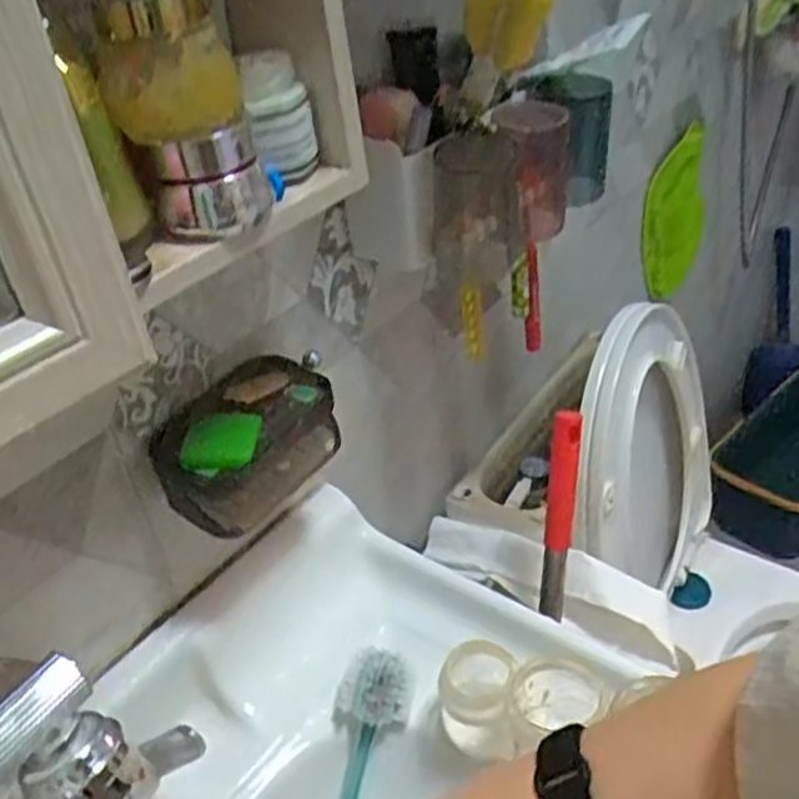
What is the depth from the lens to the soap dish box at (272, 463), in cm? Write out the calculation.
Edges: (168, 503), (330, 382)
Physical size across the view ≈ 15.3 cm
Size in the image = √((330 − 168)² + (503 − 382)²) = 202 px
Focal length ≈ 820 px
Distance from the camera = focal length × physical size / size in the image = 820 × 15.3 / 202 = 62.1 cm
